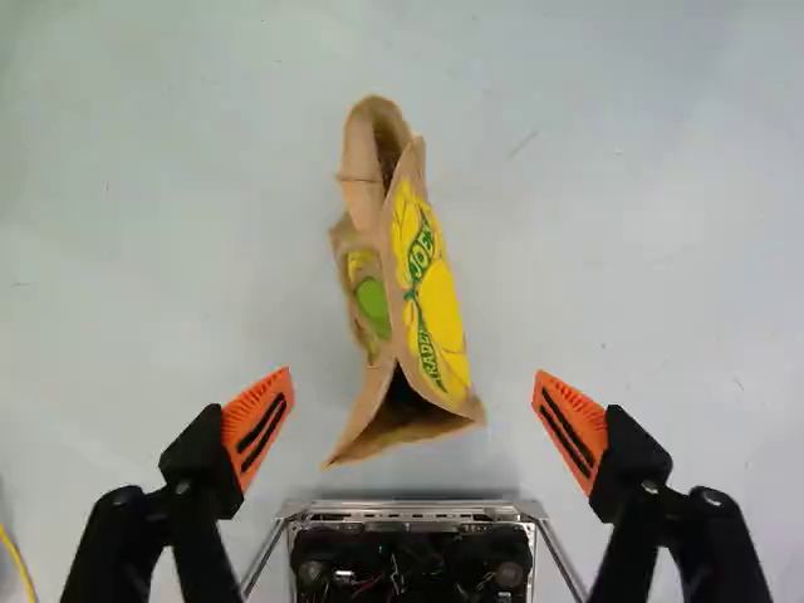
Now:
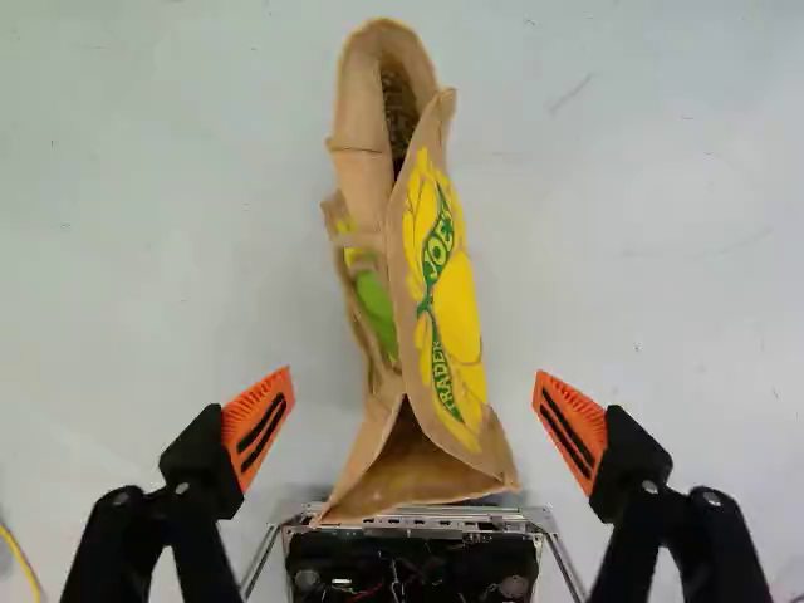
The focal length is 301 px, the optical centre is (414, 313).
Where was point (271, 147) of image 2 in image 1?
[288, 187]
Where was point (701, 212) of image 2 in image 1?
[642, 228]
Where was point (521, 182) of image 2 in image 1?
[490, 209]
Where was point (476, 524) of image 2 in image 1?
[471, 516]
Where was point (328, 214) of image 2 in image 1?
[333, 237]
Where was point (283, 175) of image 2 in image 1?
[296, 208]
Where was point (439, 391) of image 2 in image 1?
[425, 364]
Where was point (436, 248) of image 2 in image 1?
[419, 253]
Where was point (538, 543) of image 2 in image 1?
[530, 533]
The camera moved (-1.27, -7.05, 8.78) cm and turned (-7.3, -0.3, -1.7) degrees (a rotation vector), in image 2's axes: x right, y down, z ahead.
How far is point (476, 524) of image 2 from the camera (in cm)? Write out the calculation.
In image 1: (471, 516)
Lens distortion: small
With the camera's turn undone = (471, 516) rotated by (7.3, 0.3, 1.7) degrees = (463, 466)
Shift in y = 466 - 524 = -58 px
Pixels from centre = 466 - 313 = 153 px
Depth = (focal length · move down - pixels from centre · move ahead) / shift = (301 · (-7.05) - 153 · 8.78) / (-58) = (-2122.05 - 1343.34) / (-58) = -3465.39 / (-58) = 59.7 cm
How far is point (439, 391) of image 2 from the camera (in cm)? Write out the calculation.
In image 1: (425, 364)
Lens distortion: small
With the camera's turn undone = (425, 364) rotated by (7.3, 0.3, 1.7) degrees = (425, 326)
Shift in y = 326 - 391 = -65 px
Pixels from centre = 326 - 313 = 13 px
Depth = (focal length · move down - pixels from centre · move ahead) / shift = (301 · (-7.05) - 13 · 8.78) / (-65) = (-2122.05 - 114.14) / (-65) = -2236.19 / (-65) = 34.4 cm
